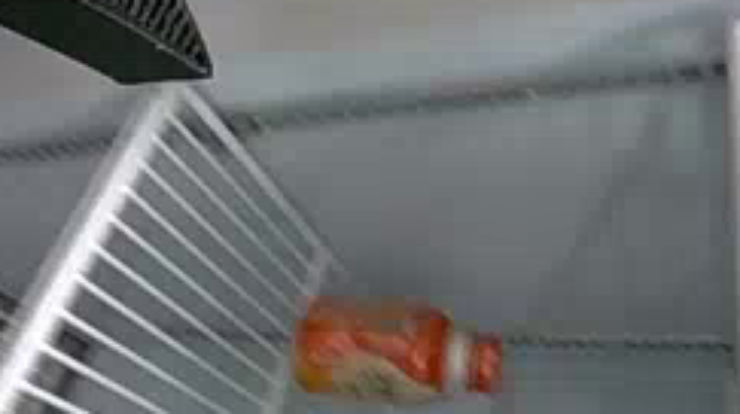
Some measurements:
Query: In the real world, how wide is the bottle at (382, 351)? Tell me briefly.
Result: Something like 6.2 cm.
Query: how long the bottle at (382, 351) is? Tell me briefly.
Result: Maybe 12.8 cm.
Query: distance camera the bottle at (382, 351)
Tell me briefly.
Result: Approximately 40.3 cm.
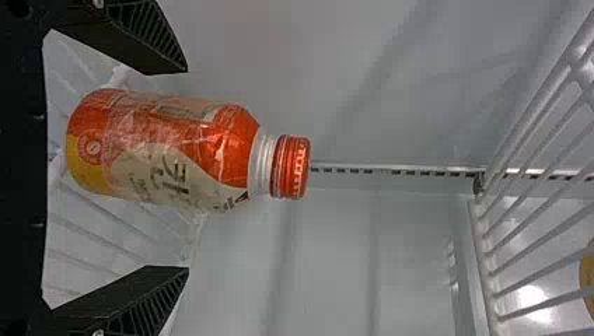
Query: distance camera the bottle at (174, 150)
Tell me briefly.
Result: Approximately 15.3 cm.
